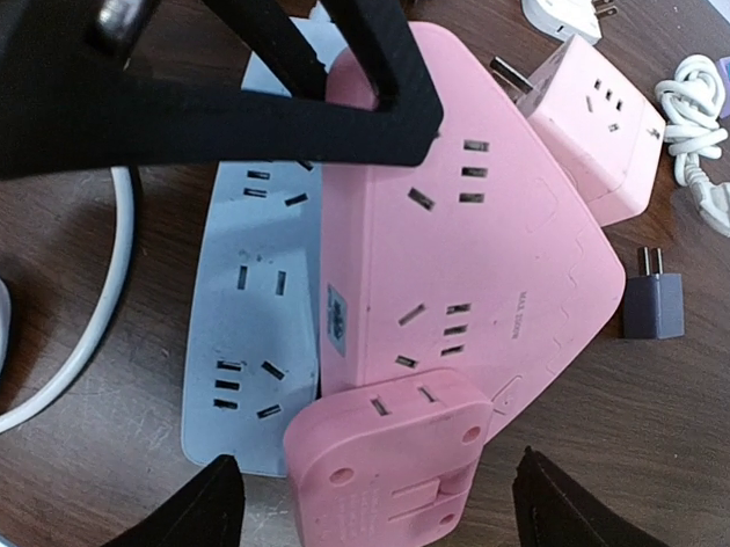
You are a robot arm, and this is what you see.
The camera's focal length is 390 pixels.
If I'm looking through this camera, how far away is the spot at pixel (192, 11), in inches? 6.2 in.
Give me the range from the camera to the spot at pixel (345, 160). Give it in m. 0.065 m.
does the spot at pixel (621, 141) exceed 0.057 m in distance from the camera Yes.
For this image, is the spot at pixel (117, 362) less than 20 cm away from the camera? Yes.
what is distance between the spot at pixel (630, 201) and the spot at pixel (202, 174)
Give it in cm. 16.9 cm.
